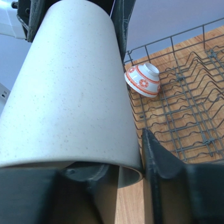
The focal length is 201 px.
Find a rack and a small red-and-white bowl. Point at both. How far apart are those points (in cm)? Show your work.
Rack: pixel (223, 116), depth: about 49.2 cm
Small red-and-white bowl: pixel (143, 79), depth: about 53.5 cm
Offset in the image plane: about 21.6 cm
Depth offset = 53.5 - 49.2 = 4.3 cm
Straight-line distance = sqrt(offset in the image plane^2 + depth offset^2) = sqrt(21.6^2 + 4.3^2) = 22.0 cm
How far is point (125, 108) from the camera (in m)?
0.120
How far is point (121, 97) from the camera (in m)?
0.123
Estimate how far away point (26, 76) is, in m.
0.115
